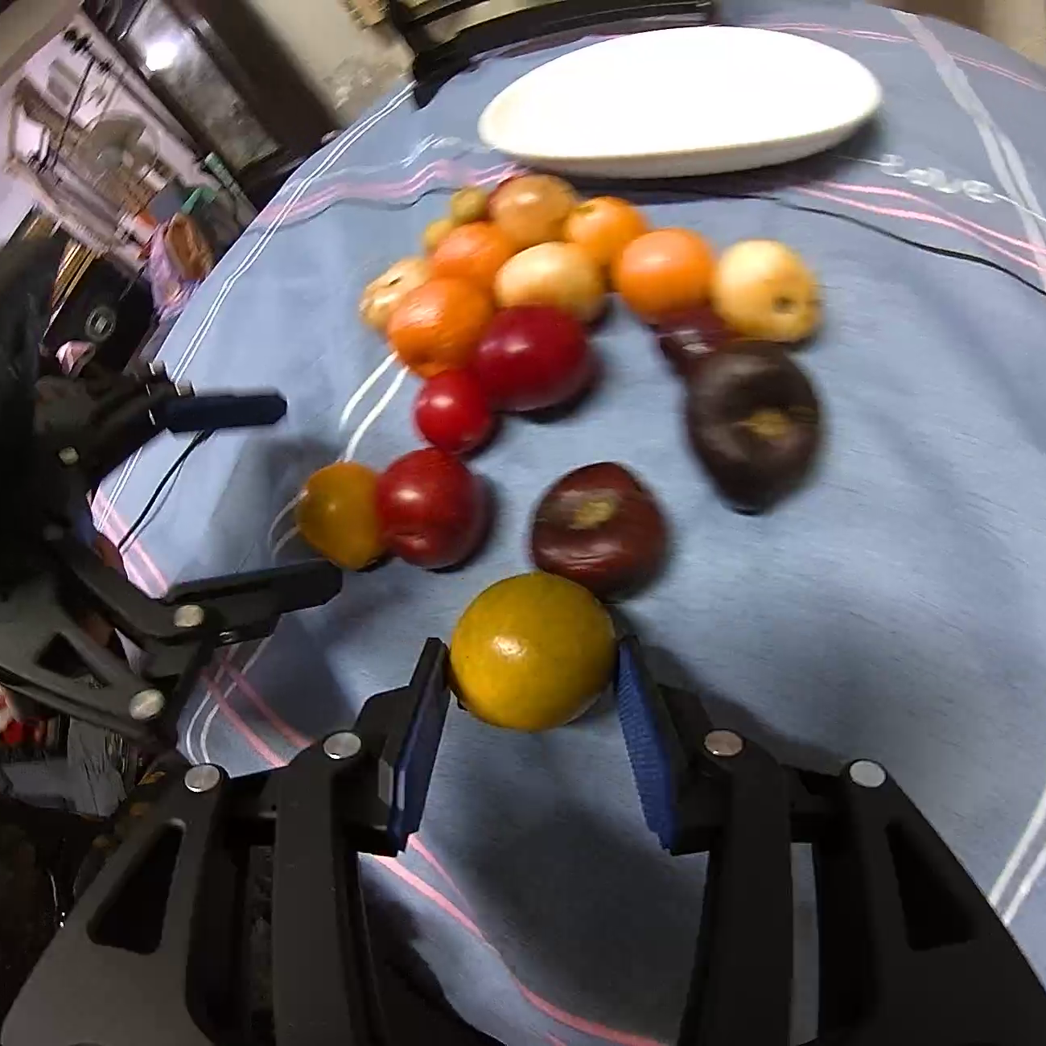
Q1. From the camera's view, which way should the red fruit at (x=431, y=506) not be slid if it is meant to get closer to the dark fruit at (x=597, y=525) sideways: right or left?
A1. Left

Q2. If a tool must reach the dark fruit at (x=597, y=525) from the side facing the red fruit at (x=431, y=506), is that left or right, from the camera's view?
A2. Left

